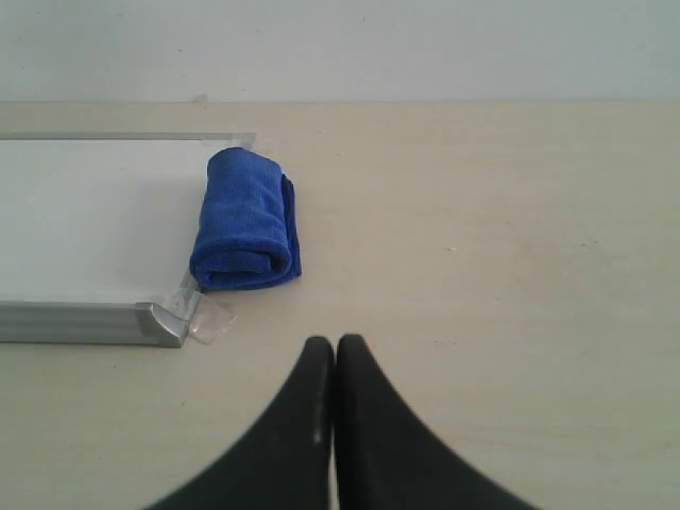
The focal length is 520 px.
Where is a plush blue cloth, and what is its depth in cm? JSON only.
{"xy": [247, 249], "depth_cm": 37.0}
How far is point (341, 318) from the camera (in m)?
0.365
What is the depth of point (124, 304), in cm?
33.6
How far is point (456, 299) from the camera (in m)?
0.377
